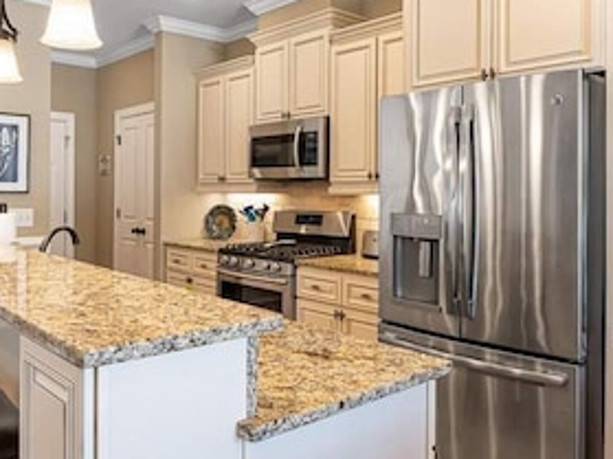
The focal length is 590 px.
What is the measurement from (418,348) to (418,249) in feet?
1.46

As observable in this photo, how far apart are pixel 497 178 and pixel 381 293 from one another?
2.57ft

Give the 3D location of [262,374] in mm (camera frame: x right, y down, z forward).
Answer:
(-112, 333, 1400)

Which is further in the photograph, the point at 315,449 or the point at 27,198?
the point at 27,198

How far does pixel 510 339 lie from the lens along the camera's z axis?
8.20 feet

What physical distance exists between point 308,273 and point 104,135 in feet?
11.1

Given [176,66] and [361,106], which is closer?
[361,106]

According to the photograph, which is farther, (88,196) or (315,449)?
(88,196)

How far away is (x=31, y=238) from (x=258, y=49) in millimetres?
2148

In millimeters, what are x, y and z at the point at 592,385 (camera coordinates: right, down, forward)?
(1056, 579, 2438)

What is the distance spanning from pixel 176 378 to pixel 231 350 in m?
0.12

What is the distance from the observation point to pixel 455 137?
2.59 m

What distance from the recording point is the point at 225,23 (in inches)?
197

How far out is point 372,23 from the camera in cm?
363

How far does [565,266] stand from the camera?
2.35 m

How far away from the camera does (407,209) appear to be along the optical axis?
278cm

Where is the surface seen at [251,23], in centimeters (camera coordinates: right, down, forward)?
(-49, -177, 493)

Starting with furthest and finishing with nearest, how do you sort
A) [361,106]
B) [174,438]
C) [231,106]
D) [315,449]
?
[231,106]
[361,106]
[315,449]
[174,438]

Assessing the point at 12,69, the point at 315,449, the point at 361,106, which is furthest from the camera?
the point at 361,106

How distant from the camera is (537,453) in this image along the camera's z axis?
8.17ft

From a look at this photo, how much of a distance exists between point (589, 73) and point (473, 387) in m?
1.33

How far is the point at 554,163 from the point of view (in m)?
2.34

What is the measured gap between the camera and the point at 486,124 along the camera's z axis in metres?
2.50
